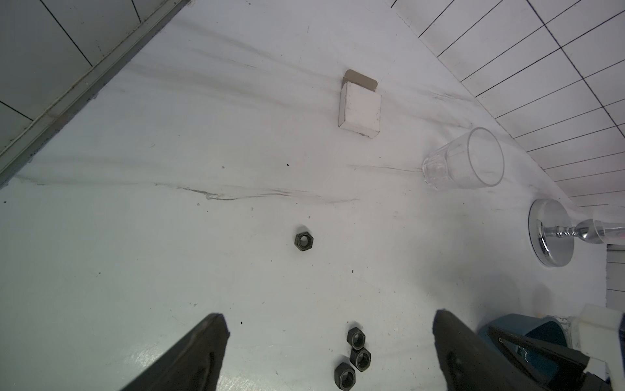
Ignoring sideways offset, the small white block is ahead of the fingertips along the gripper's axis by twenty-nine centimetres.
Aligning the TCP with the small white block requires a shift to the right.
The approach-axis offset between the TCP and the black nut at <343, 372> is nine centimetres.
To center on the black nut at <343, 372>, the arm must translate right.
